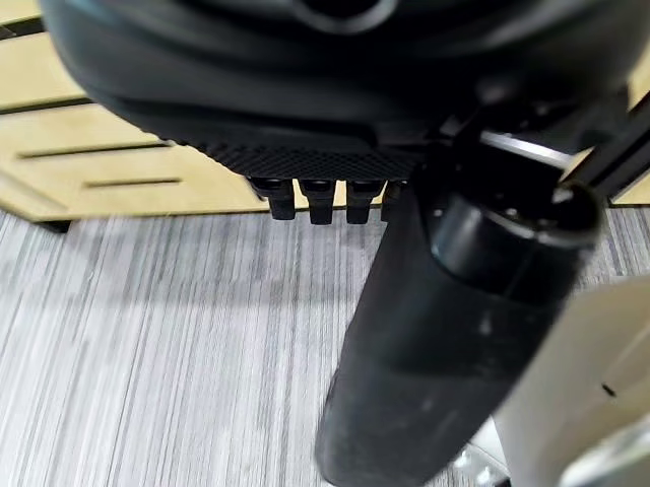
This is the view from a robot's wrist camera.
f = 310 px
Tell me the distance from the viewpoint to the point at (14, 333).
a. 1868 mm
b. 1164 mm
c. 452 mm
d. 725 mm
d.

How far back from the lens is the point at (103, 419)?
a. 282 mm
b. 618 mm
b.

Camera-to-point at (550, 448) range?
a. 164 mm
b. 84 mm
a.

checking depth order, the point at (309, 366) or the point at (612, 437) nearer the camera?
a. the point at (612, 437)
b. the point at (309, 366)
a.

